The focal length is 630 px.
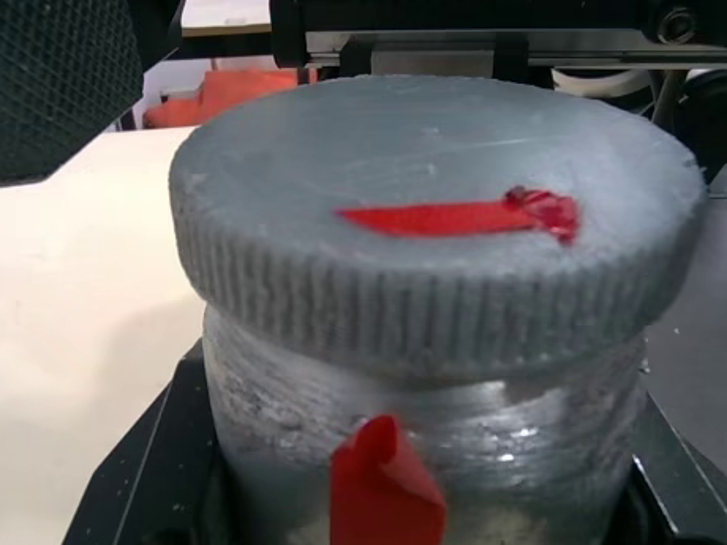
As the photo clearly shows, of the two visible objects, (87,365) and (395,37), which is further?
(87,365)

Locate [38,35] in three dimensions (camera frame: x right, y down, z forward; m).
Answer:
(-0.033, -0.024, 0.063)

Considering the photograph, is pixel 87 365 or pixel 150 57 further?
pixel 87 365

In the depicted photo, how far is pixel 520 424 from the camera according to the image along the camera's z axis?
0.177 ft

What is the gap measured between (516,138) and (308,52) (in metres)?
0.056

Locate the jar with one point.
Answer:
[424,460]

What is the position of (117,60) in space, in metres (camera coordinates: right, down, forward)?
(-0.029, -0.025, 0.074)

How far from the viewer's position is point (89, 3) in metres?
0.067

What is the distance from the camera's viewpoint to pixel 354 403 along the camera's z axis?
0.176 ft

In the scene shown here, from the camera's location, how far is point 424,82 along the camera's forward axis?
0.076m

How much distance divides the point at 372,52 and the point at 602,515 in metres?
0.079

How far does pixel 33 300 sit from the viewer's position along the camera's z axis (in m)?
0.373

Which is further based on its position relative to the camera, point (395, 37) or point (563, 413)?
point (395, 37)

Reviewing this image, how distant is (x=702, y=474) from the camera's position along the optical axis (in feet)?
0.204

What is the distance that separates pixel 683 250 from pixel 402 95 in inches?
1.37

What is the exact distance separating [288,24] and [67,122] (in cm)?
5.0

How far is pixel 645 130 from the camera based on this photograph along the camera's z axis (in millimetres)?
68

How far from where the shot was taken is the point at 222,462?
0.063 metres

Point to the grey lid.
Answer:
(438,223)
